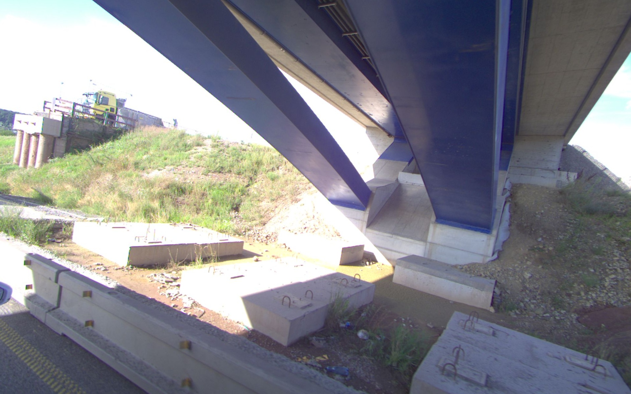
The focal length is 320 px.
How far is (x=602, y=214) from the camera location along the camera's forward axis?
42.7ft

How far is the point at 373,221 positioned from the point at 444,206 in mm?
3924

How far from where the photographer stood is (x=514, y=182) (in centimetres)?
1778

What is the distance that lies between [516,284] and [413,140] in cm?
632

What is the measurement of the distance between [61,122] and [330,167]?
25.5m

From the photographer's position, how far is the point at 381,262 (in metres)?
14.0

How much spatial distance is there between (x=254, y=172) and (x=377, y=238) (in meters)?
10.3

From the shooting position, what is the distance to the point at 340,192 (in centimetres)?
1406

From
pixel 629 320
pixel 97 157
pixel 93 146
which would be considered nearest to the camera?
pixel 629 320

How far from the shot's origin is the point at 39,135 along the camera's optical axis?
82.5ft

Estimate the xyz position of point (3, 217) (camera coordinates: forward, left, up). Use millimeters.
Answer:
(8412, 8130, -292)

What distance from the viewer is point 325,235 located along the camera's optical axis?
14416 millimetres

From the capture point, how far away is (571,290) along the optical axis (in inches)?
405

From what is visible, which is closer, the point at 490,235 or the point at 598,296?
the point at 598,296

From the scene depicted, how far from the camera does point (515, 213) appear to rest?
1441cm

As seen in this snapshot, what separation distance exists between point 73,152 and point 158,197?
15.9 metres

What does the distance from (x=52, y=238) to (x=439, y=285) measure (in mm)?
11360

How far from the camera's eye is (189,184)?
18.0 m

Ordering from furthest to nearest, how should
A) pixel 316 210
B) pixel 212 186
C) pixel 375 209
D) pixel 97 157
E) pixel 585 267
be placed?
pixel 97 157 > pixel 212 186 > pixel 316 210 > pixel 375 209 > pixel 585 267

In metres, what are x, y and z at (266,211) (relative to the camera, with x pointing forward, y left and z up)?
(16.99, 2.67, -0.28)

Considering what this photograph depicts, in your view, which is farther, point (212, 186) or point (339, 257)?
point (212, 186)

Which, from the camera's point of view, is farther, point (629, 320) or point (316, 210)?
point (316, 210)

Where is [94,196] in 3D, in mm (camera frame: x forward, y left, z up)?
(14592, 10032, 420)
